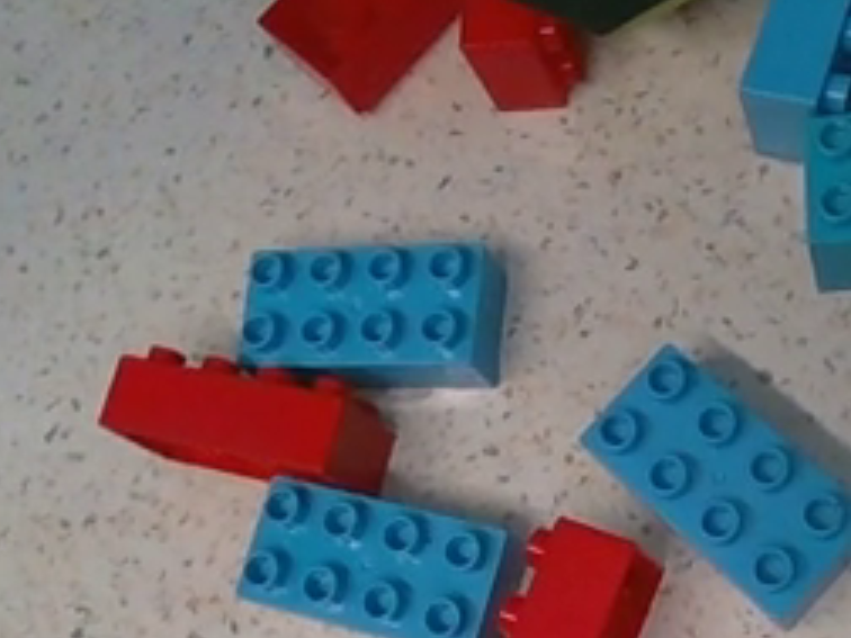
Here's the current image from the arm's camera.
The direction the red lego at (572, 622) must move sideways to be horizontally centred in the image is left.
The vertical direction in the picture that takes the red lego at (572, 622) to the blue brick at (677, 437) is up.
